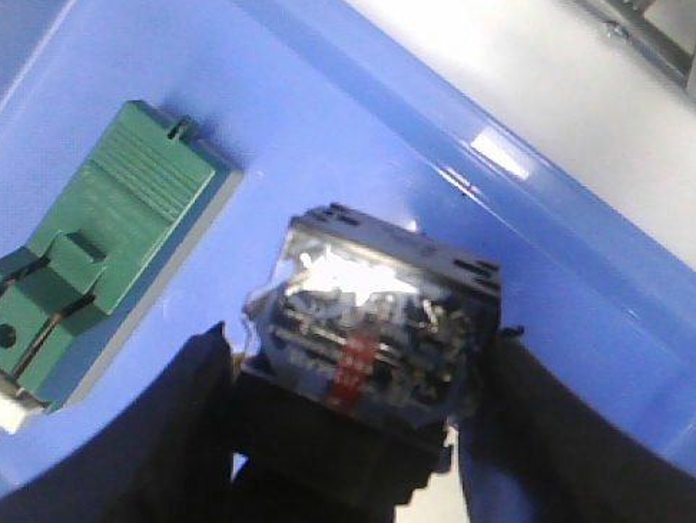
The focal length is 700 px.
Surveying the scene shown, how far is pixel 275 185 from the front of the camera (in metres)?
0.27

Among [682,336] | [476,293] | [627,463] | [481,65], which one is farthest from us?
[481,65]

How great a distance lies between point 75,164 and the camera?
27.8 cm

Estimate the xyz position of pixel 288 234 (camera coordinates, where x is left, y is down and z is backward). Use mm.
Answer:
(10, -5, -116)

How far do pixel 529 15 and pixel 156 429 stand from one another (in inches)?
8.72

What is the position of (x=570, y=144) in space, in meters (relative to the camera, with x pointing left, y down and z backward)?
(-0.082, -0.043, -0.256)

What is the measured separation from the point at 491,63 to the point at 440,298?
0.569 ft

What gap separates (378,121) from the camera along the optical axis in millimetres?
261

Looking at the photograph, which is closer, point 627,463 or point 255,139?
point 627,463

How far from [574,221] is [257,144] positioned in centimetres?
12.1

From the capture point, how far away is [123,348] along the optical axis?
0.943ft

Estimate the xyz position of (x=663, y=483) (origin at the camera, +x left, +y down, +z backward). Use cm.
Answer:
(-3.3, 2.3, -7.5)

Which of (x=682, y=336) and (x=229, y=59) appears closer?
(x=682, y=336)

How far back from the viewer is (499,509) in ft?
0.33

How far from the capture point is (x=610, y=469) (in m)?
0.08

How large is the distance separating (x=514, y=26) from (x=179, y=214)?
141 millimetres

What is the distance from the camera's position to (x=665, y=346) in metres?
0.25

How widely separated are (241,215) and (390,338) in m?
0.17

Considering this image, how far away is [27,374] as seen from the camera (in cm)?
24.4

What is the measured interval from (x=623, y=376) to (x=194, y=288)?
0.16 meters

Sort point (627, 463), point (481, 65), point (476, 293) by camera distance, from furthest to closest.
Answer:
point (481, 65) → point (476, 293) → point (627, 463)

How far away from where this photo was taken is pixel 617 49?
0.25m

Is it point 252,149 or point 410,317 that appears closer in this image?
point 410,317
